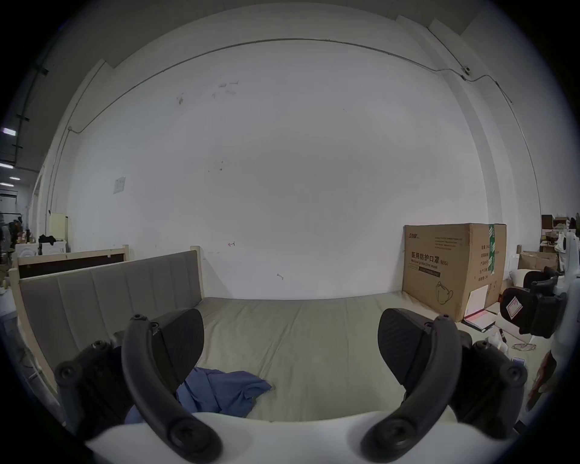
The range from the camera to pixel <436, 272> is 29.3 in.
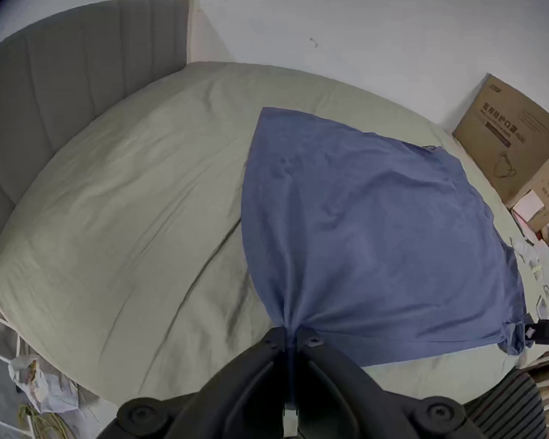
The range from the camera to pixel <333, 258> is 8.0 in.
